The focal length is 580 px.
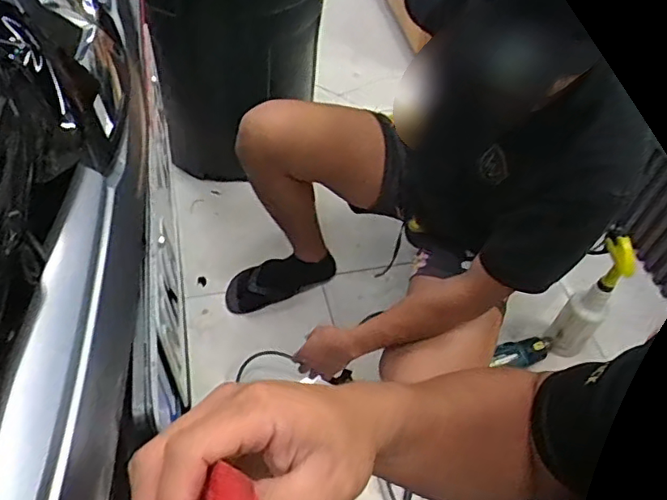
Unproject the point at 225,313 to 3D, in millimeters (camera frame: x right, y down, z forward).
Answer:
(-240, 141, 1286)

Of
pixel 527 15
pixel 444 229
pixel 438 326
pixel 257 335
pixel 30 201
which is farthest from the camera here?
pixel 257 335

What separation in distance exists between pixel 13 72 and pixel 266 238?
3.501 feet

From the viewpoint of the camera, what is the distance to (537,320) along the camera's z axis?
4.400 feet

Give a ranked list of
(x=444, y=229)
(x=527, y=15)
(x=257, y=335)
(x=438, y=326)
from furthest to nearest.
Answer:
(x=257, y=335)
(x=444, y=229)
(x=438, y=326)
(x=527, y=15)

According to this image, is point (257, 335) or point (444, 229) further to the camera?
point (257, 335)

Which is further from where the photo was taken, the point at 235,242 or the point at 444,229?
the point at 235,242

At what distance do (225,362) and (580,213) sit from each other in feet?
2.647

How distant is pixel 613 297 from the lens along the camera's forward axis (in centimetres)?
113.7

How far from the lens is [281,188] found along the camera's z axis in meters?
1.115

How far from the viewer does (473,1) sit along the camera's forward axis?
0.732 meters

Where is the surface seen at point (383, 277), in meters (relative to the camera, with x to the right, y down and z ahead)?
(0.115, 0.063, 1.338)

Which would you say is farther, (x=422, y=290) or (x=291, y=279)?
(x=291, y=279)

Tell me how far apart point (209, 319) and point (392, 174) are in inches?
20.82

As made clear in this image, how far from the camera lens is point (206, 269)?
1.383m

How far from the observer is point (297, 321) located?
1307 mm

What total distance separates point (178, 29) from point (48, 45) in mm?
860

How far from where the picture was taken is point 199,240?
55.59 inches

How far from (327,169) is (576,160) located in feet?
1.509

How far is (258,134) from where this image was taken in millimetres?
1008

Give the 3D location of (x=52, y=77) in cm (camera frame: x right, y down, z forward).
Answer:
(-17.5, -10.7, 36.0)

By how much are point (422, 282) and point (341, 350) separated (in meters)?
0.189

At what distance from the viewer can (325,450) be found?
0.846ft
